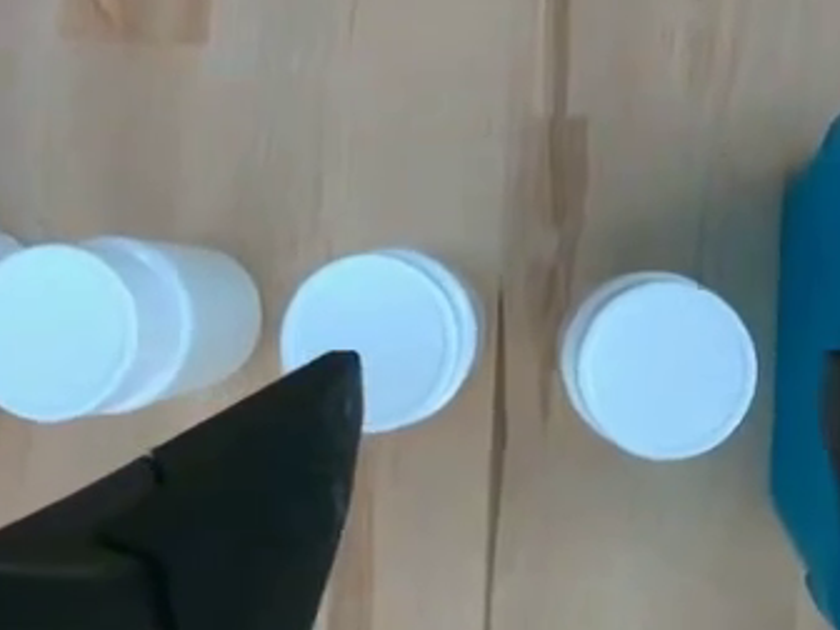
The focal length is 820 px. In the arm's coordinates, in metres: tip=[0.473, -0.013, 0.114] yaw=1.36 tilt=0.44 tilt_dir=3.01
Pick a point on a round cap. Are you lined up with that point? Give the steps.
Round cap: pixel (51, 313)
Where the gripper would land: (596, 368)
Gap right in the image: about -0.110 m
Gap up in the image: about 0.010 m
Image right, in the arm's axes = (cos(yaw), sin(yaw)) = (cos(1.36), sin(1.36)) = (0.209, 0.978)
Image up, in the arm's axes = (-sin(yaw), cos(yaw)) = (-0.978, 0.209)
Move = gap right * image right + gap up * image up = -0.110 * (0.209, 0.978) + 0.010 * (-0.978, 0.209) = (-0.033, -0.105) m
Goal = tip + move = (0.473, -0.013) + (-0.033, -0.105) = (0.440, -0.118) m
Distance to move = sqrt((-0.033)^2 + (-0.105)^2) = 0.110 m
Lined up (within 0.02 m)? 0.110 >= 0.02, so no
